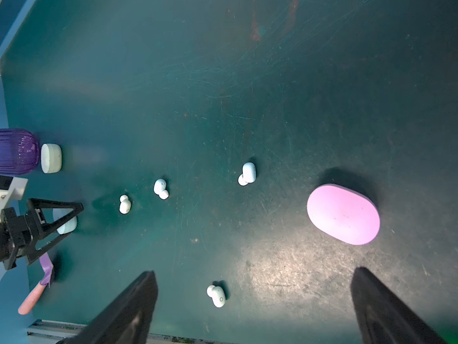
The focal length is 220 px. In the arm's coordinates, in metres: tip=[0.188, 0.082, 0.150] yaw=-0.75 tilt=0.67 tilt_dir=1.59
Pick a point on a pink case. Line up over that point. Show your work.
Pink case: at (342, 214)
Where the gripper would land: (313, 221)
Error right in the image ≈ 0.024 m
Error up in the image ≈ 0.009 m
Image right, in the arm's axes = (cos(yaw), sin(yaw)) = (cos(-0.75), sin(-0.75)) = (0.732, -0.682)
Image up, in the arm's axes = (-sin(yaw), cos(yaw)) = (0.682, 0.732)
Move = error right × image right + error up × image up = 0.024 × (0.732, -0.682) + 0.009 × (0.682, 0.732) = (0.024, -0.010) m
New position = tip + move = (0.188, 0.082) + (0.024, -0.010) = (0.212, 0.072) m
Length of the move = √(0.024² + (-0.010)²) = 0.026 m
Lined up before moving (within 0.02 m)? 0.026 ≥ 0.02, so no
